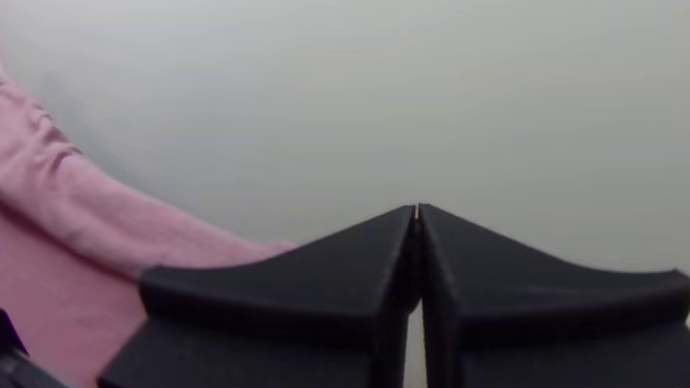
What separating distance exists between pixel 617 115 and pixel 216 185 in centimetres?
62.6

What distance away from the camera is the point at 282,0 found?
1.640ft

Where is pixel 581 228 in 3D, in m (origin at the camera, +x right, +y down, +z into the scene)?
(0.368, 0.070, 0.544)

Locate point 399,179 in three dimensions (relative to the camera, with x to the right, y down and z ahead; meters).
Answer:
(0.077, -0.021, 0.551)

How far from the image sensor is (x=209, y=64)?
21.29 inches

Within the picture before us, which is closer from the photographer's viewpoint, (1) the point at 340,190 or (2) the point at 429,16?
(2) the point at 429,16

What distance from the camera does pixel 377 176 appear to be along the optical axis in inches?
21.81

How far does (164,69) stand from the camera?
0.55 meters

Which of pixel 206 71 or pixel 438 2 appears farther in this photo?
pixel 206 71

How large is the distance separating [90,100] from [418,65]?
569 mm

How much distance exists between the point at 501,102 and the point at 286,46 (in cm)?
31.3

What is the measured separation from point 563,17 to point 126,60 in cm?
69.3

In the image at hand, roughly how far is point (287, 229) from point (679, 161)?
0.66 m

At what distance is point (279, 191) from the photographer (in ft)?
1.90

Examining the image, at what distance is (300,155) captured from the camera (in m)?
0.56

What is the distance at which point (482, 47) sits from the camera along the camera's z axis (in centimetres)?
48.4

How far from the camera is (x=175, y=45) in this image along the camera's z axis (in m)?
0.54

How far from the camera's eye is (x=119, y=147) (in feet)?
1.96

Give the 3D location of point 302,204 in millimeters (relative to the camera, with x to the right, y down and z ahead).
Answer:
(-62, 16, 578)

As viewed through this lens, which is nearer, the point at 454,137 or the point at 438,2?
the point at 438,2

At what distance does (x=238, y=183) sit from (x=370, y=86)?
0.24 m
